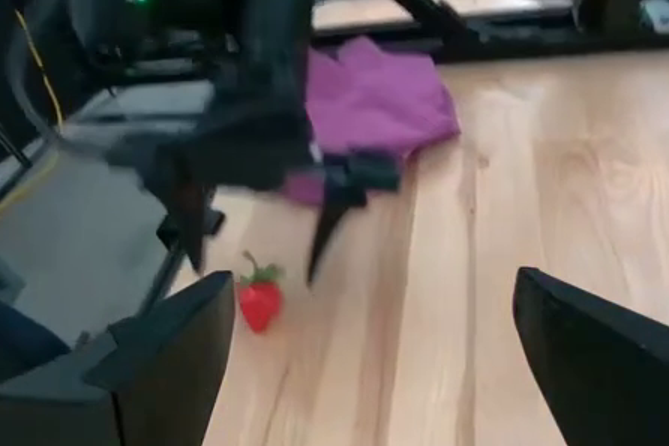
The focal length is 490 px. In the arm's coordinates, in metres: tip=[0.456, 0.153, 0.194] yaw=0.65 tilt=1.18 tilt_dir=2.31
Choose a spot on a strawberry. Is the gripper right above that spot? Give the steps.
Strawberry: pixel (258, 292)
Where the gripper would land: below the picture
Error right in the picture ≈ -0.096 m
Error up in the picture ≈ 0.135 m
Picture right, in the arm's axes = (cos(yaw), sin(yaw)) = (cos(0.65), sin(0.65)) = (0.796, 0.605)
Picture up, in the arm's axes = (-sin(yaw), cos(yaw)) = (-0.605, 0.796)
Move = error right · picture right + error up · picture up = -0.096 · (0.796, 0.605) + 0.135 · (-0.605, 0.796) = (-0.158, 0.049) m
Target = tip + move = (0.456, 0.153) + (-0.158, 0.049) = (0.298, 0.202) m
Distance to move = √((-0.158)² + 0.049²) = 0.165 m
Lined up (within 0.02 m)? 0.165 ≥ 0.02, so no
